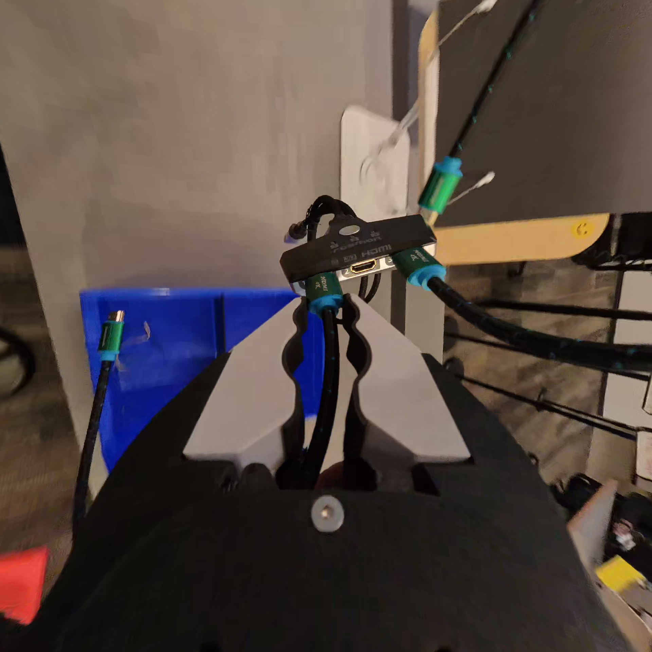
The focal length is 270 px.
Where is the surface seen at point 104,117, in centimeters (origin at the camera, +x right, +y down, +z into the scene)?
(-27.3, -25.7, 33.7)

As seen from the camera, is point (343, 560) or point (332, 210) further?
point (332, 210)

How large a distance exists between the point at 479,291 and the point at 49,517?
2.44 m

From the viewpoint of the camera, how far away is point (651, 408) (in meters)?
1.03

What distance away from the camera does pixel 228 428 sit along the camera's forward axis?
6.9 cm

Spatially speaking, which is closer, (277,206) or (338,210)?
(338,210)

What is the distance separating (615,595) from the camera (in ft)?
5.13

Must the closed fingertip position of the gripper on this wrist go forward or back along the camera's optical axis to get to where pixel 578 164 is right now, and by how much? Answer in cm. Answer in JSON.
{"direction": "forward", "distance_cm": 20.6}

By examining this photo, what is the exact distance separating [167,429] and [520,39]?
1.796 ft

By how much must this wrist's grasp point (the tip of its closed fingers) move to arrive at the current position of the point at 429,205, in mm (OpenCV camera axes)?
(68, -65, 28)

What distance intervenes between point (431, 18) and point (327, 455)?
742mm

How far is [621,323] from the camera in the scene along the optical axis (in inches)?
131.85

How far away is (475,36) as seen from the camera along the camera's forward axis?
0.35 metres

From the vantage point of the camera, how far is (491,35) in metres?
0.35

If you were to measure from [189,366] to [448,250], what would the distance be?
1.435 ft

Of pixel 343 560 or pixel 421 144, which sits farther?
pixel 421 144

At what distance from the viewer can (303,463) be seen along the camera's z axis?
0.10 metres

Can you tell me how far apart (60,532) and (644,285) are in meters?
5.18

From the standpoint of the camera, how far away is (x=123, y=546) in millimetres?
48

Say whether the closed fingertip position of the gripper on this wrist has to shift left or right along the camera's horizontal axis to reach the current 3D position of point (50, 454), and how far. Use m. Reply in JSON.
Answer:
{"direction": "left", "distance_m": 0.904}

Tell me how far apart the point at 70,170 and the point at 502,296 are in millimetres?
2445

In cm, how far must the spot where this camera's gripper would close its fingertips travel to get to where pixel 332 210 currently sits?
9.4

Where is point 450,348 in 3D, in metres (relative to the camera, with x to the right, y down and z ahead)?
(0.855, 0.157, 1.874)

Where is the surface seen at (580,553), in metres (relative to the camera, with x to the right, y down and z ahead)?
(1.535, 1.373, 1.652)

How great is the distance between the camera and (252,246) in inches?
17.74

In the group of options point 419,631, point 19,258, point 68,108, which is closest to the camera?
point 419,631

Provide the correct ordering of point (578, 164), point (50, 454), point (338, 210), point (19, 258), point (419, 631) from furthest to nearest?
point (50, 454) > point (19, 258) > point (578, 164) > point (338, 210) > point (419, 631)
